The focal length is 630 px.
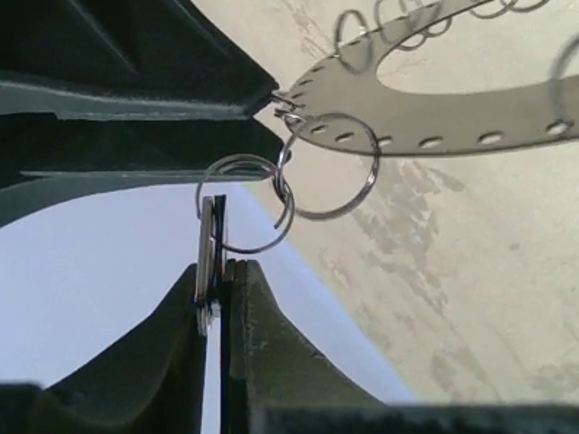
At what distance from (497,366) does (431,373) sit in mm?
122

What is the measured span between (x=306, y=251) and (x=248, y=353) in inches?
26.24

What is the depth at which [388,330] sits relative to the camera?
2.271 feet

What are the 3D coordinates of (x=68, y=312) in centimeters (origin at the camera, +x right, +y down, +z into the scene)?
(-26.6, 11.4, 74.5)

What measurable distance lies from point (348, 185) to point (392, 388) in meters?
0.30

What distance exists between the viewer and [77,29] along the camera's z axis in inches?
6.51

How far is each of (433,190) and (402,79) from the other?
0.309 ft

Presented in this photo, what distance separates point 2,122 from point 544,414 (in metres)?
0.20

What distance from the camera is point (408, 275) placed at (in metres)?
0.59

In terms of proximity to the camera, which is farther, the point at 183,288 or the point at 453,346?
the point at 453,346

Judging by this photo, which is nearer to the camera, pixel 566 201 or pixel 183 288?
pixel 183 288

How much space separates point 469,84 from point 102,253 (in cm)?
54.0

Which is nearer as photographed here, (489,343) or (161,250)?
(489,343)

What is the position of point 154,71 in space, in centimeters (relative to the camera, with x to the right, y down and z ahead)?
(-3.6, -3.8, 16.0)

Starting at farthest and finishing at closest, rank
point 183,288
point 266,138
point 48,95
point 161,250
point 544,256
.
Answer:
point 161,250
point 544,256
point 266,138
point 48,95
point 183,288

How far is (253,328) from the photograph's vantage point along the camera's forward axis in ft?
0.34

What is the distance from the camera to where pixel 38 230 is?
78.1cm

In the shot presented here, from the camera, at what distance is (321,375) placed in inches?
3.35

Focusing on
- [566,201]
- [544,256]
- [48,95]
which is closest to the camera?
[48,95]

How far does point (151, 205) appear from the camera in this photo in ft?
2.72

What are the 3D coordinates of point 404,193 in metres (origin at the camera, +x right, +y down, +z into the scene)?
(0.095, -0.020, 0.526)

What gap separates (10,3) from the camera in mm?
166

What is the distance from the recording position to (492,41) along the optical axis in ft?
1.20
